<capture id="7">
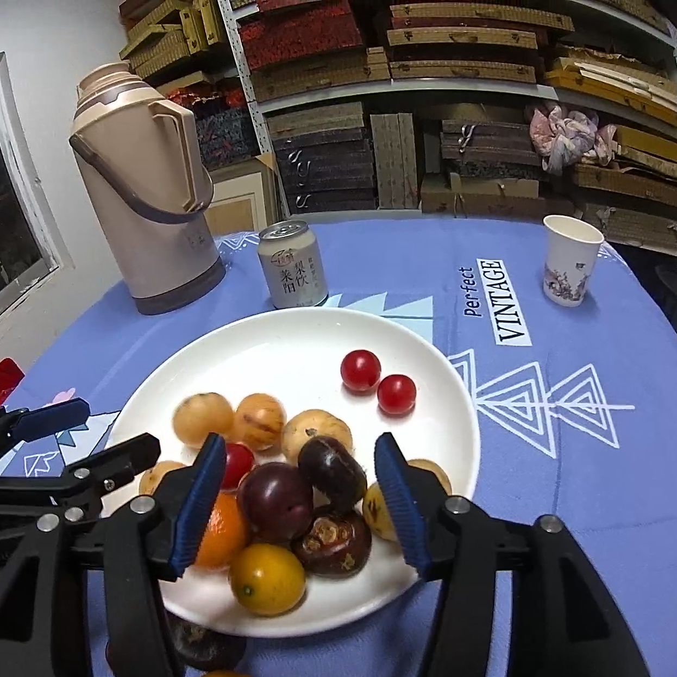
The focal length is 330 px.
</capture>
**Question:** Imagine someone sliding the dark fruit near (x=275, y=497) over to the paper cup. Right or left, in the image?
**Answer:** Right.

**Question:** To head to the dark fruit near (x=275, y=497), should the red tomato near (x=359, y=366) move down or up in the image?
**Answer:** Down.

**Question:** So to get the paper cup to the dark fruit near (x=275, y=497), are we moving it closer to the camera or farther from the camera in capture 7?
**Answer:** Closer.

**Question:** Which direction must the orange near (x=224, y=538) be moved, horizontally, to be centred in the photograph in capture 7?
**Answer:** Right.

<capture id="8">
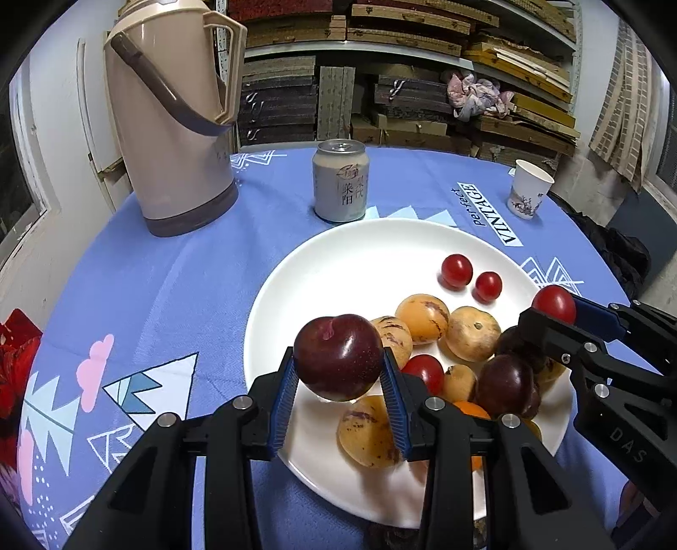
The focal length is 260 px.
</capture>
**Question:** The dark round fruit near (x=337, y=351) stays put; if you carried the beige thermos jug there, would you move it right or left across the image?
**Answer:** Right.

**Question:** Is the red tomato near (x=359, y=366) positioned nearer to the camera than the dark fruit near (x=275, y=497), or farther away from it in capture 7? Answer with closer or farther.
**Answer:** Farther.

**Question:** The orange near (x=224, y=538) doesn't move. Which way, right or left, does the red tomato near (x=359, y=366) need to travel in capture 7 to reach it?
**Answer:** Left.

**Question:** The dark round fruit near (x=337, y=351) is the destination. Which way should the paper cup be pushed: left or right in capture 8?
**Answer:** Left.

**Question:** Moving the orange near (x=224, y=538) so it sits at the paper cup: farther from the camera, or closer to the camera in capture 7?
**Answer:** Farther.

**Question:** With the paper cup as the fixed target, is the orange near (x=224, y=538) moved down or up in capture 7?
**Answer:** Up.

